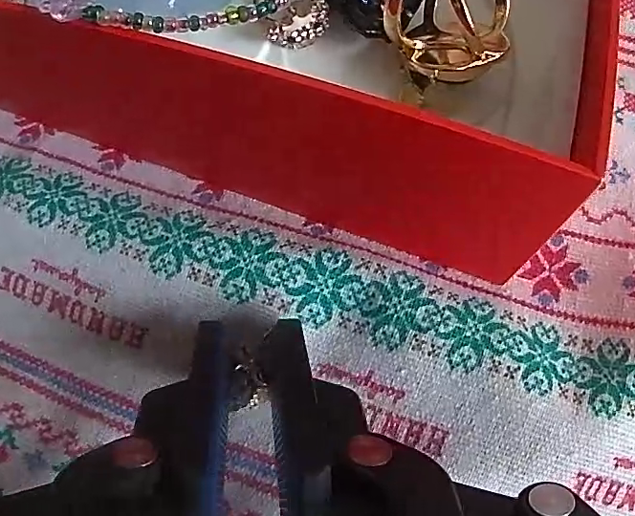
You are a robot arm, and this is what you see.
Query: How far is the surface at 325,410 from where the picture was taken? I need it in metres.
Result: 0.095 metres
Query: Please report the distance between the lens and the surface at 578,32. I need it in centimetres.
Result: 10.8 centimetres
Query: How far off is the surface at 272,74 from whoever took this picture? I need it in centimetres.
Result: 8.9 centimetres
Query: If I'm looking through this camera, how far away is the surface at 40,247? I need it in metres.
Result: 0.134 metres
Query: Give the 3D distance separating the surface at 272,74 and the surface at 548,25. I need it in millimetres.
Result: 63 millimetres
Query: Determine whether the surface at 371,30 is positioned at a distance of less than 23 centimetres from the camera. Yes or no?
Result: yes
